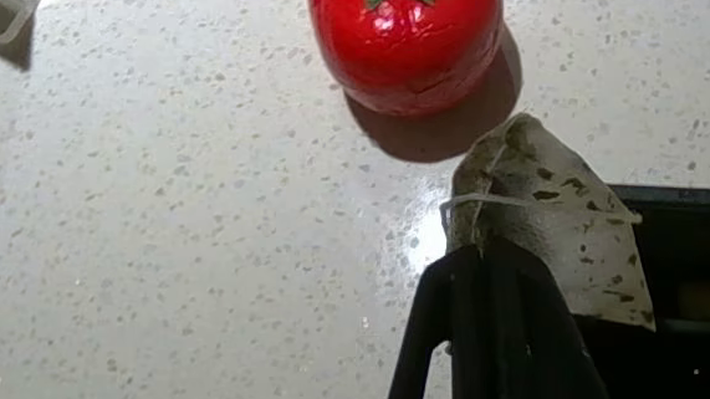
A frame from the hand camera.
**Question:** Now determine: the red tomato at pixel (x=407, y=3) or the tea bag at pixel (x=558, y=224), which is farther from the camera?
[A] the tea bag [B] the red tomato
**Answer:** [B] the red tomato

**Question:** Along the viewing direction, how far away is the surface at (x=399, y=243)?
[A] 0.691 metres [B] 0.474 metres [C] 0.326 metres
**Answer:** [C] 0.326 metres

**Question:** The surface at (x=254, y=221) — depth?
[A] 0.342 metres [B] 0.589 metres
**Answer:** [A] 0.342 metres

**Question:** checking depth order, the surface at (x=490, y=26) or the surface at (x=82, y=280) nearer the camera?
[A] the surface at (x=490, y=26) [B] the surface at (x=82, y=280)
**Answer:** [A] the surface at (x=490, y=26)

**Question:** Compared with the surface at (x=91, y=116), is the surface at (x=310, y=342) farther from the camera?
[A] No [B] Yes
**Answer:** [A] No

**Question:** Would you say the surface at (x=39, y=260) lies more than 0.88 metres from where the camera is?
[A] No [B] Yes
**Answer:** [A] No

